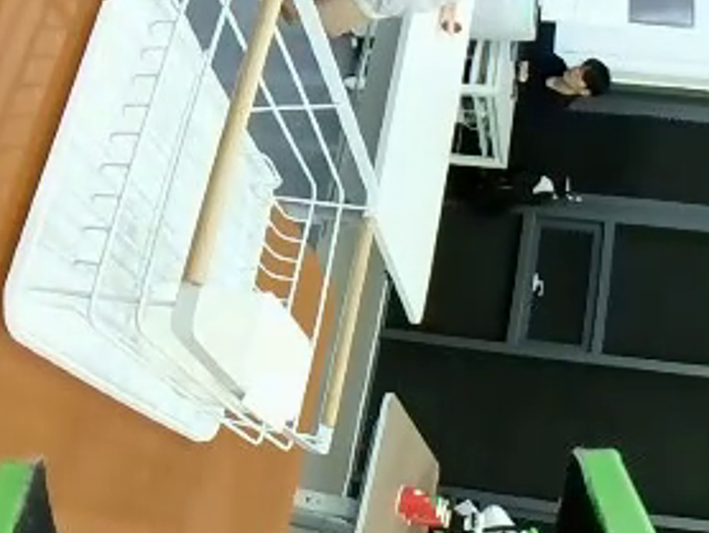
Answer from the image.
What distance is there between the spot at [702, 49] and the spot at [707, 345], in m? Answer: roughly 1.829 m
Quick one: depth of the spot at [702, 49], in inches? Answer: roughly 211.0 in
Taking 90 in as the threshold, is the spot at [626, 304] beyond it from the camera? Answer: yes
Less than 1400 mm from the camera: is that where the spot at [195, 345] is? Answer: yes
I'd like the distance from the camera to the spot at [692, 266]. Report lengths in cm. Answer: roughly 510.1 cm
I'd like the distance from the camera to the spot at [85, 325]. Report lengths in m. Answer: roughly 0.694 m
